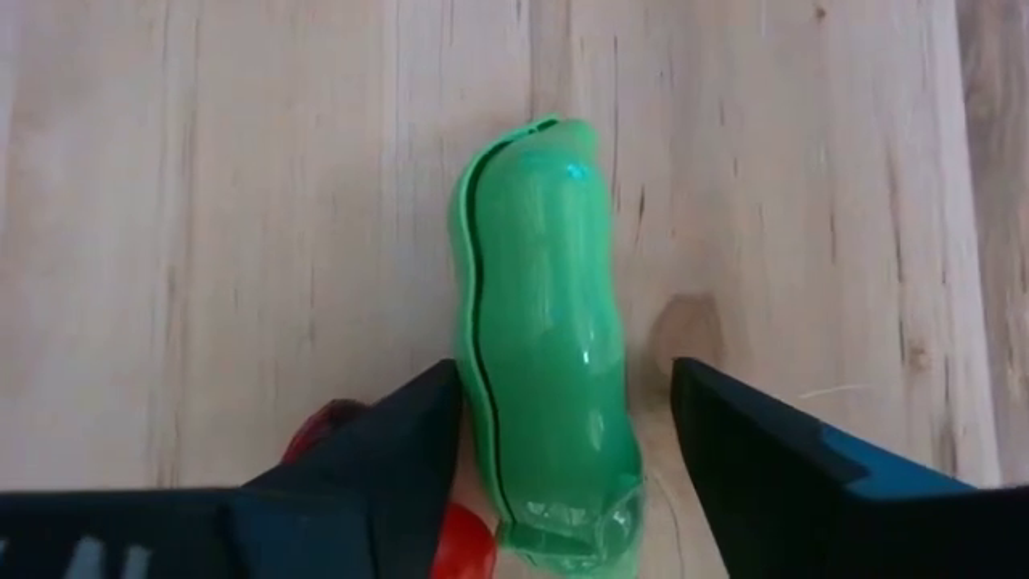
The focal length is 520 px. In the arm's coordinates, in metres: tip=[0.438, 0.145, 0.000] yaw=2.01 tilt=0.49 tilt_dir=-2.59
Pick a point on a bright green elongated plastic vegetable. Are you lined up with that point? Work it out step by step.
Bright green elongated plastic vegetable: at (541, 343)
Where the gripper would land: (575, 380)
Offset right in the image ~ -0.006 m
Offset up in the image ~ 0.007 m
Image right, in the arm's axes = (cos(yaw), sin(yaw)) = (cos(2.01), sin(2.01)) = (-0.425, 0.905)
Image up, in the arm's axes = (-sin(yaw), cos(yaw)) = (-0.905, -0.425)
Move = offset right * image right + offset up * image up = -0.006 * (-0.425, 0.905) + 0.007 * (-0.905, -0.425) = (-0.004, -0.008) m
Goal = tip + move = (0.438, 0.145) + (-0.004, -0.008) = (0.434, 0.137) m
Distance to move = sqrt((-0.004)**2 + (-0.008)**2) = 0.009 m
Lined up (within 0.02 m)? 0.009 < 0.02, so yes
